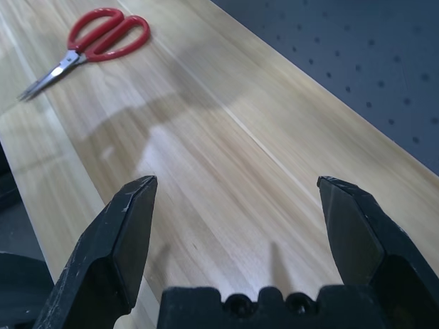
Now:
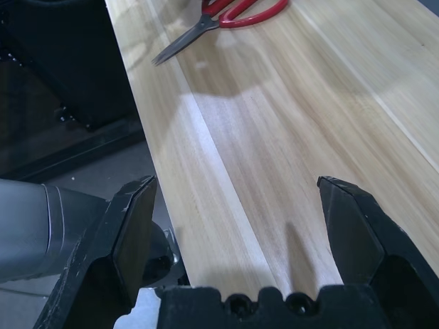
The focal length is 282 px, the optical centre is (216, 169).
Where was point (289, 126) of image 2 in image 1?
[155, 143]
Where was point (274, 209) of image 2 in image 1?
hidden
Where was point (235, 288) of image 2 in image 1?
hidden
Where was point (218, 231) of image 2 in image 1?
hidden
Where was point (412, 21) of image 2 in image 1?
[249, 48]
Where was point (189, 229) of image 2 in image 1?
[62, 255]
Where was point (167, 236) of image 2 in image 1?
hidden
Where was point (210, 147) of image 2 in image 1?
[81, 173]
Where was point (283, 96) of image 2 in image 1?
[148, 117]
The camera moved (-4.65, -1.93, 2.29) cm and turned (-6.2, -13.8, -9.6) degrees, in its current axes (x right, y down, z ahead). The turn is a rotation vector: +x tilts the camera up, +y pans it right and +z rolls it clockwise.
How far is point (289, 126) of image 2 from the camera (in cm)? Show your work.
Same point in image 1: (155, 143)
Lens distortion: small
With the camera's turn undone = (155, 143) rotated by (6.2, 13.8, 9.6) degrees = (231, 108)
Parallax in x = 231 - 289 = -58 px
Pixels from centre = 231 - 216 = 15 px
Depth = (focal length * move right - pixels from centre * move ahead) / parallax = (282 * (-4.65) - 15 * 2.29) / (-58) = (-1311.3 - 34.35) / (-58) = -1345.65 / (-58) = 23.2 cm
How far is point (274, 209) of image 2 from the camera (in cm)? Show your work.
Same point in image 1: hidden, so can't triangulate
Depth by eye ≈ 19.7 cm
